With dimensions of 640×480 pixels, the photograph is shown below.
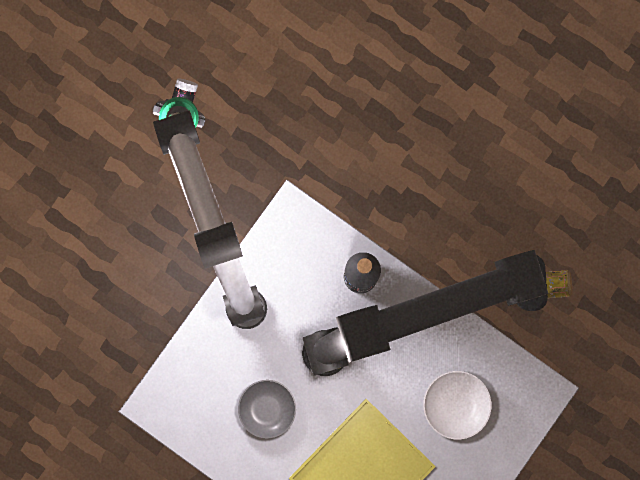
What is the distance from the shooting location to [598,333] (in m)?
4.254

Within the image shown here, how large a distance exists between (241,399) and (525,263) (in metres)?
0.864

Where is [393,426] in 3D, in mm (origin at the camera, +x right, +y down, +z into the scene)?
(162, 412, 3373)

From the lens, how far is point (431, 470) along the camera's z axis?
3.364m

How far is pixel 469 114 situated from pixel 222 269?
1.559 meters

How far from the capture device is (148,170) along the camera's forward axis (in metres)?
4.296

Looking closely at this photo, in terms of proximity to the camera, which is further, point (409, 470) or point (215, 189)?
point (215, 189)

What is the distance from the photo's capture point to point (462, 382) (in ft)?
11.105

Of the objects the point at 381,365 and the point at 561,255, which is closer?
the point at 381,365

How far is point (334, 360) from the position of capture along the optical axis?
10.051 feet

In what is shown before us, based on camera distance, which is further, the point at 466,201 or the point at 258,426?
the point at 466,201

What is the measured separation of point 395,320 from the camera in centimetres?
272.5

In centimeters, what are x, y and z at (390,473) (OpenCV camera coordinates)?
(15.6, 51.5, 337.2)

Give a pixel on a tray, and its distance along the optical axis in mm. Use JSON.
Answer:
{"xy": [365, 452], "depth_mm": 3376}

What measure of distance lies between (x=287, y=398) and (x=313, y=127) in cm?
114.6

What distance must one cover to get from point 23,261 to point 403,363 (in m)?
1.354

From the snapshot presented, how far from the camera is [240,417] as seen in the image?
11.027ft

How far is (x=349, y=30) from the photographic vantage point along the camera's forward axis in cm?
433.6

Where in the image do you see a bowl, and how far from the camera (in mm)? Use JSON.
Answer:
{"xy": [267, 408], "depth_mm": 3384}
